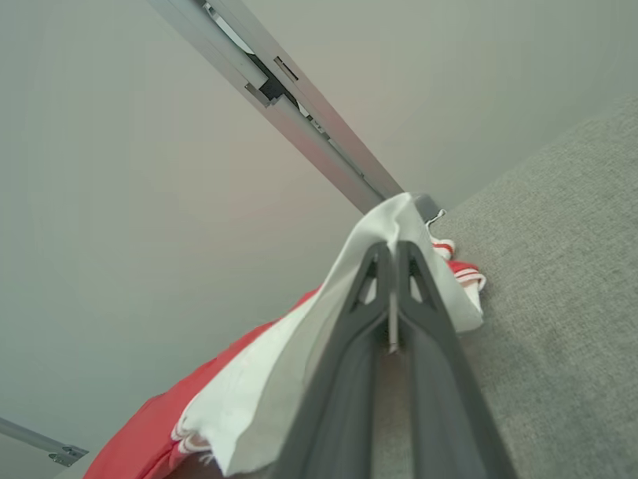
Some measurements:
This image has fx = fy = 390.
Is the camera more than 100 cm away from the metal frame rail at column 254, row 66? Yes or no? No
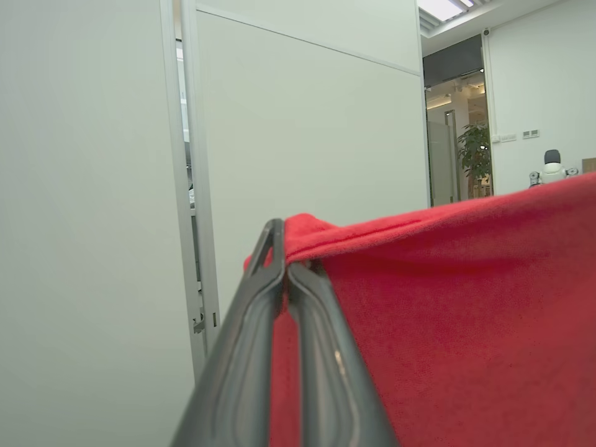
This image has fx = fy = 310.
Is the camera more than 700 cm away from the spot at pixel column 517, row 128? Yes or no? No
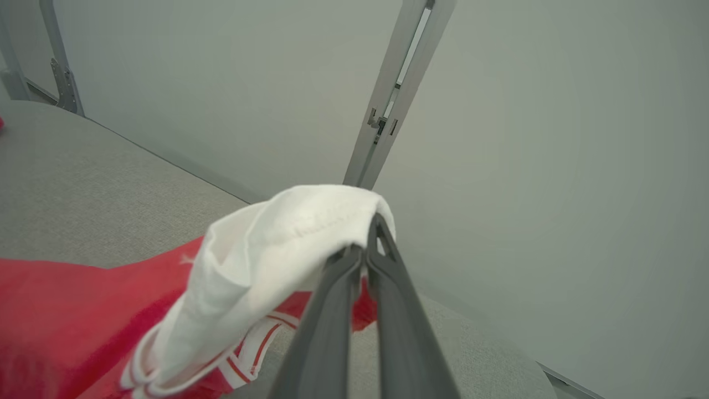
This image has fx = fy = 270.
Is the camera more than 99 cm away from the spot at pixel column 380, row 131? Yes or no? No
